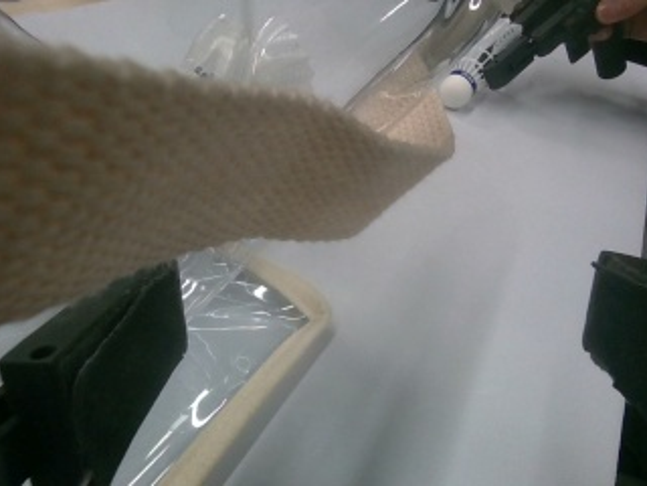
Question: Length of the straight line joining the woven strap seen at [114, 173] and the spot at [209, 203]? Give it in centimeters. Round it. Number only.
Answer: 2

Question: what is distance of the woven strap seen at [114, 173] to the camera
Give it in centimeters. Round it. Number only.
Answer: 5

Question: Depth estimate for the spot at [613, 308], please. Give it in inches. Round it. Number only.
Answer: 3

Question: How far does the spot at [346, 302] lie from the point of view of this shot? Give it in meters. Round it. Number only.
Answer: 0.20

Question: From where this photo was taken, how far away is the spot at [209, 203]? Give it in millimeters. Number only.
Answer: 66

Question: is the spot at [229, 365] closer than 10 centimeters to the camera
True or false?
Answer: False.

